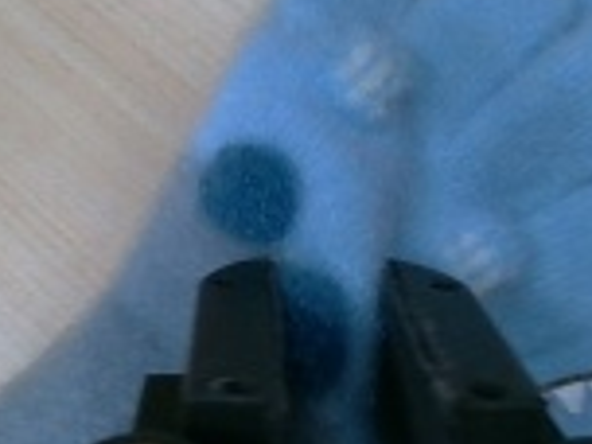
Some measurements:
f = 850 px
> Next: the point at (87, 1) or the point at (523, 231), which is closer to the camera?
The point at (523, 231).
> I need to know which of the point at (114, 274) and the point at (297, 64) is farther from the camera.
The point at (114, 274).
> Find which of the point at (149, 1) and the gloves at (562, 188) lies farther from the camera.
The point at (149, 1).
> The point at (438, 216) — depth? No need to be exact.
4 in.
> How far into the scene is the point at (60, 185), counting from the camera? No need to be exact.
6 in.
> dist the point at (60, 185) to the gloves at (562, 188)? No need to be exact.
3 in.
